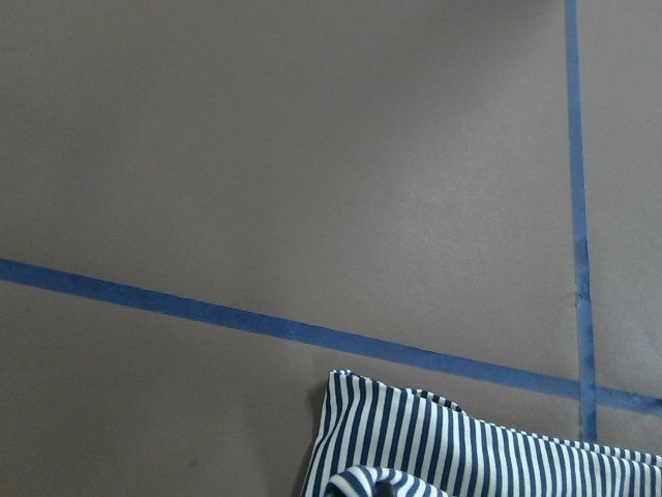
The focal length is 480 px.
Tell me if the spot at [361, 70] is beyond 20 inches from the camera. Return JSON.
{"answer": false}
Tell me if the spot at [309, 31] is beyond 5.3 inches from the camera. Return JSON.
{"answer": true}
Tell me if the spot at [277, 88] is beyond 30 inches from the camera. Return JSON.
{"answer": false}
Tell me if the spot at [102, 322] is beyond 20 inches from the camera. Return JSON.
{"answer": false}
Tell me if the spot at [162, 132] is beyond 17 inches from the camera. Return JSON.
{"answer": false}
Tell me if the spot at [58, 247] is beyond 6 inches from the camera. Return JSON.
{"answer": true}
